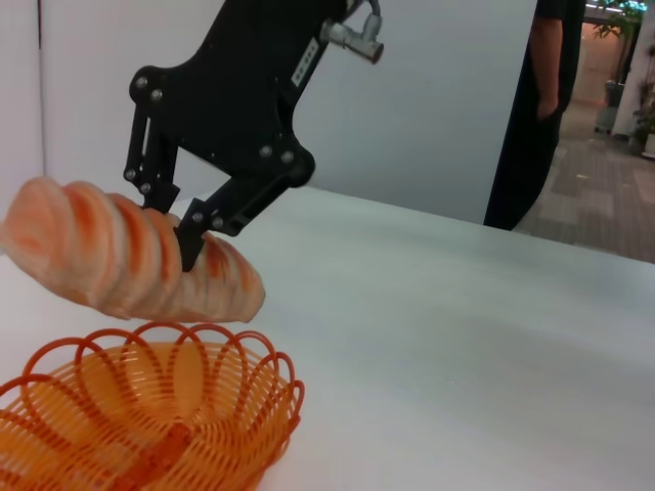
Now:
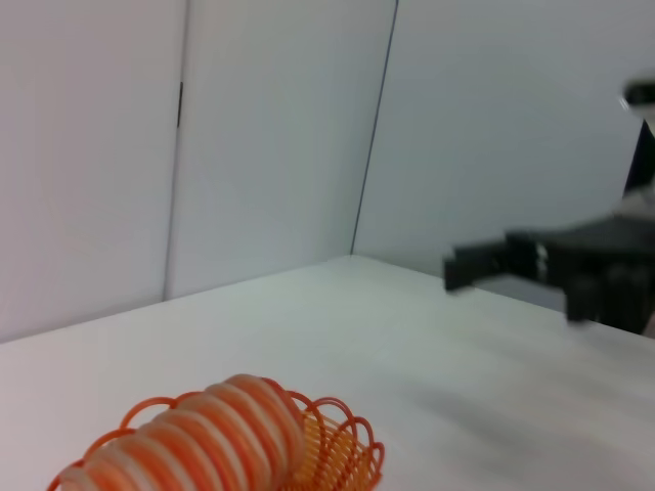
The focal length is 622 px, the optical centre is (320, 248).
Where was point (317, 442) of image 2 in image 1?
[239, 375]
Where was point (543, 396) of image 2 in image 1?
[456, 305]
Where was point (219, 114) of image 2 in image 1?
[105, 33]
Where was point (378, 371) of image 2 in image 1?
[297, 297]
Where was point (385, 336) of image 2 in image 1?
[302, 259]
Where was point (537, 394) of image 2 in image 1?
[450, 303]
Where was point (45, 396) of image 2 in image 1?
out of view
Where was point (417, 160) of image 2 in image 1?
[324, 75]
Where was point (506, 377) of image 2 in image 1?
[420, 290]
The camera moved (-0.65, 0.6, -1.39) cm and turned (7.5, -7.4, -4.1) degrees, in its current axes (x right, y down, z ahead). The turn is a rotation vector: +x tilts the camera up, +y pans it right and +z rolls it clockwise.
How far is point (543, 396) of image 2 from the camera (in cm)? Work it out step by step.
In image 1: (456, 305)
Lens distortion: small
Without the rotation = (456, 305) rotated by (-7.5, 7.4, 4.1) degrees = (540, 406)
Shift in y = 406 - 396 = 10 px
Pixels from centre = 406 - 248 = 158 px
Depth = (focal length × move down - pixels from centre × move ahead) / shift = (622 × 0.6 - 158 × (-1.39)) / 10 = (373.2 - (-219.62)) / 10 = 592.82 / 10 = 59.3 cm
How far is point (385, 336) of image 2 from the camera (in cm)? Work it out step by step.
In image 1: (302, 259)
Lens distortion: small
Without the rotation = (302, 259) rotated by (-7.5, 7.4, 4.1) degrees = (379, 343)
Shift in y = 343 - 336 = 7 px, too small to triangulate
Depth by eye ≈ 66.6 cm
